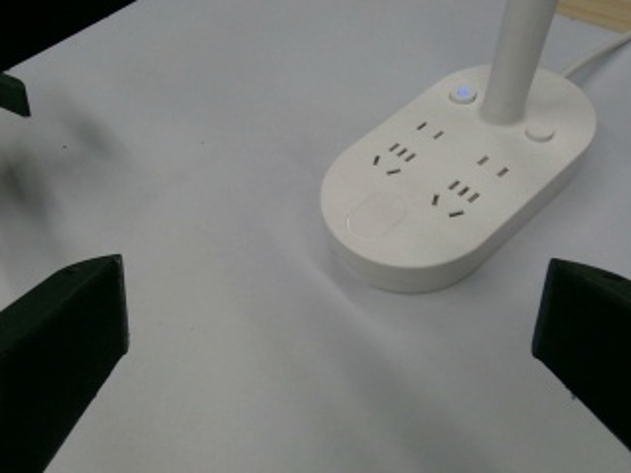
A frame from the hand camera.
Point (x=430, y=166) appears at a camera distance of 24.8cm.
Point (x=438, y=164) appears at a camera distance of 24.8cm.
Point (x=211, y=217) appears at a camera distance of 29.2cm.
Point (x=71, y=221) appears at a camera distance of 31.0cm.
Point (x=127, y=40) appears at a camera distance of 44.4cm.
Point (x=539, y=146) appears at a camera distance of 24.5cm.
